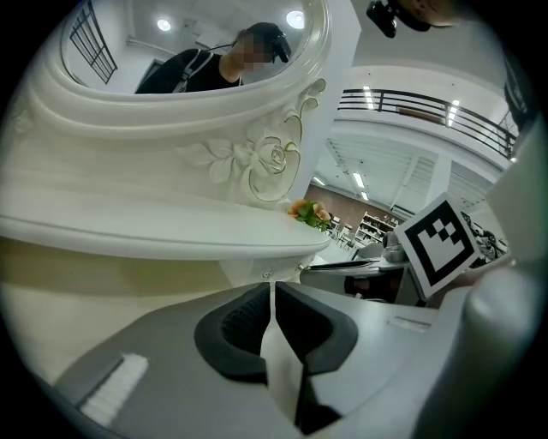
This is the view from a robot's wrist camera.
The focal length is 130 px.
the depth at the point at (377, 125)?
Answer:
approx. 154.6cm
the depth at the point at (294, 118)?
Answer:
approx. 19.7cm
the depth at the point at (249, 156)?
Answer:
approx. 18.5cm
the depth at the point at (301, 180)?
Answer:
approx. 35.5cm
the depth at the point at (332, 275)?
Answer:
approx. 13.5cm
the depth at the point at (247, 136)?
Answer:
approx. 17.1cm
